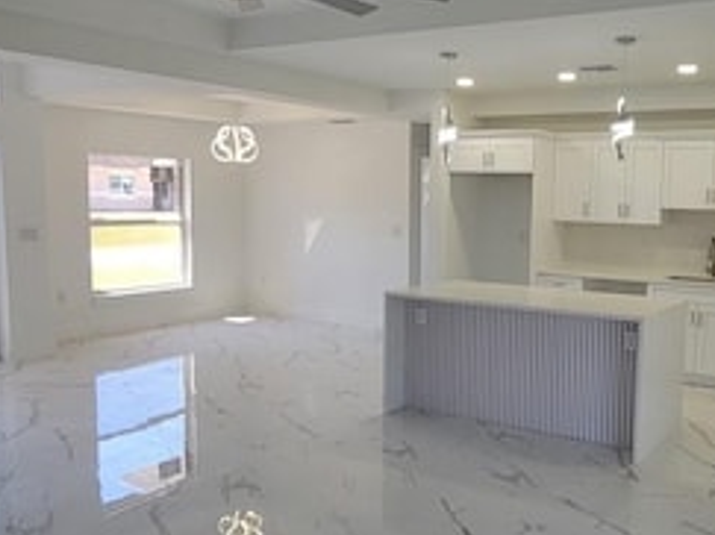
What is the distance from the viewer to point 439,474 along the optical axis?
419 centimetres

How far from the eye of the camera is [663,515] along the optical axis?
356 cm

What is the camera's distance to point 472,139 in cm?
700

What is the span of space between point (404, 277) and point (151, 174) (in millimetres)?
2901

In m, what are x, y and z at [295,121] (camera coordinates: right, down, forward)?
(-0.61, -1.60, 8.92)

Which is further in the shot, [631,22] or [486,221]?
[486,221]

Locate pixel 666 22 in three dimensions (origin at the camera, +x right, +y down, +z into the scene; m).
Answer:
(1.64, -1.30, 3.99)

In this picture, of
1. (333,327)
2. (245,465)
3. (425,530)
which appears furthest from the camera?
(333,327)

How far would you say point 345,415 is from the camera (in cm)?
533

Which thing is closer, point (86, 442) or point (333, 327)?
point (86, 442)

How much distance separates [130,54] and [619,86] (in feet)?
12.1

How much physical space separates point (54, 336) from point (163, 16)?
11.8 feet

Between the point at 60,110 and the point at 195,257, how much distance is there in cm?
209

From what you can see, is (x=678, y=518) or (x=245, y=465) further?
(x=245, y=465)

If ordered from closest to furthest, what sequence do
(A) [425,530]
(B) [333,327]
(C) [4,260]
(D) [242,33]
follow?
(A) [425,530] → (D) [242,33] → (C) [4,260] → (B) [333,327]

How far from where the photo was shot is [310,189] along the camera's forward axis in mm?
8972

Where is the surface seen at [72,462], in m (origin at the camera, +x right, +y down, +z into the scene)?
(-1.51, 1.07, 4.60)

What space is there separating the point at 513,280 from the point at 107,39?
4.23 meters

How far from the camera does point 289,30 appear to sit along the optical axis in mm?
5233

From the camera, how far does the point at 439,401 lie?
210 inches

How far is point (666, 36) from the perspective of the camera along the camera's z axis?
4.35 m

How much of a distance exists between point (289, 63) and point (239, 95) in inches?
17.6

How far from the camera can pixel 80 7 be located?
479 centimetres
